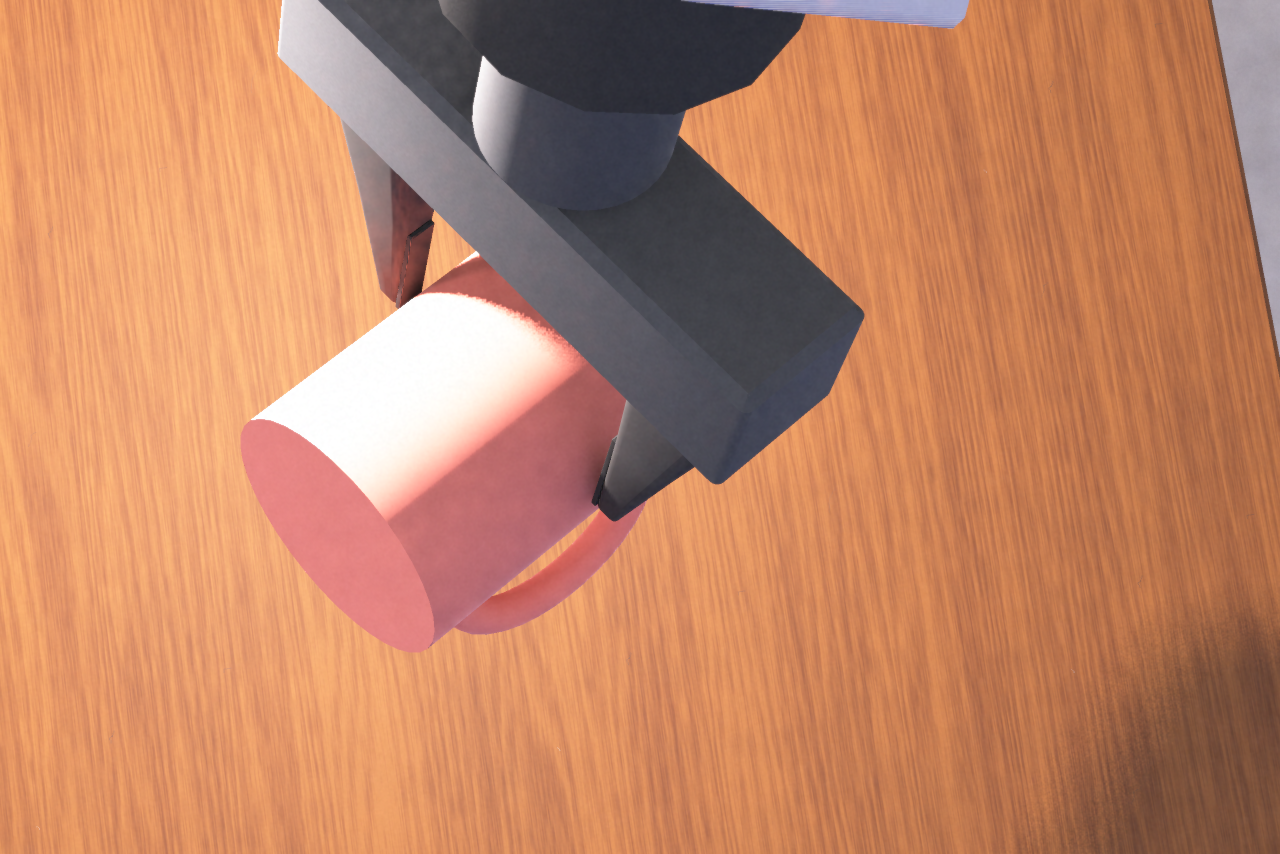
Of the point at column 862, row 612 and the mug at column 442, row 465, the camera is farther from the point at column 862, row 612.
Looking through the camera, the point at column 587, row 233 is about 0.614 m away.
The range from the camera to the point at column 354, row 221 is 1.018 m.
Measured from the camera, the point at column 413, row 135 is 0.639 m away.
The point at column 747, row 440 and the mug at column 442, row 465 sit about 0.099 m from each other.
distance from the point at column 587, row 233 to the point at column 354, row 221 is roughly 0.414 m
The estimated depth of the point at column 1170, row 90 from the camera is 1.027 m.
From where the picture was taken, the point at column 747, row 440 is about 0.621 m away.
